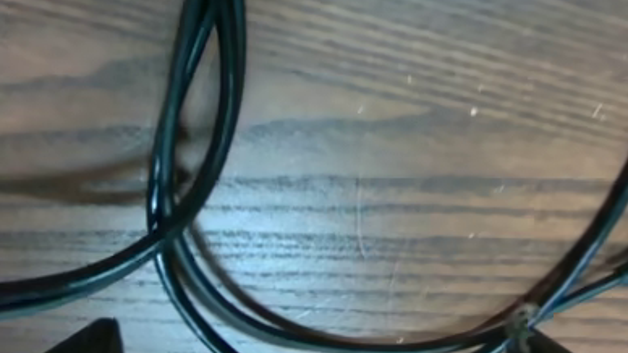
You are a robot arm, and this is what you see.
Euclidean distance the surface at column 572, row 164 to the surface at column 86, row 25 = 14.3 cm
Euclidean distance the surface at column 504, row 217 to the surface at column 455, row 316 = 4.0 cm
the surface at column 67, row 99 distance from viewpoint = 14.3 cm
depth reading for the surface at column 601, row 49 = 14.4 cm
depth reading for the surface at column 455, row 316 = 18.0 cm
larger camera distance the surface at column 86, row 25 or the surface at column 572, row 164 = The surface at column 572, row 164
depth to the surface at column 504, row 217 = 16.5 cm
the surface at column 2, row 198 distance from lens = 15.4 cm
